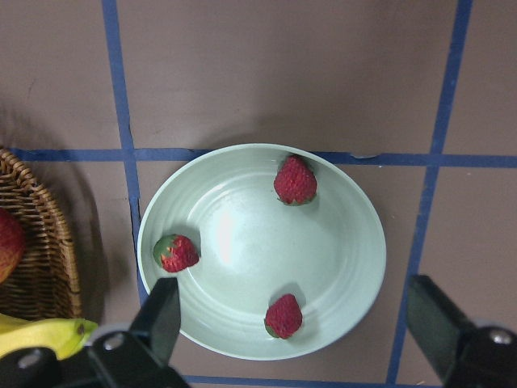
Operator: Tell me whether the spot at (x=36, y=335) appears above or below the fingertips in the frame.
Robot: below
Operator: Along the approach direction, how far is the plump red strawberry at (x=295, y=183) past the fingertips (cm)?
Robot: around 11.7 cm
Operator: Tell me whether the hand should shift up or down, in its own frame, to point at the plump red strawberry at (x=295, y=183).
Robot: up
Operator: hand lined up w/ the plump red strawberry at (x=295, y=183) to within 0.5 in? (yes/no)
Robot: no
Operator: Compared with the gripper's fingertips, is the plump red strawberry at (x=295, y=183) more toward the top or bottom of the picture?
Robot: top
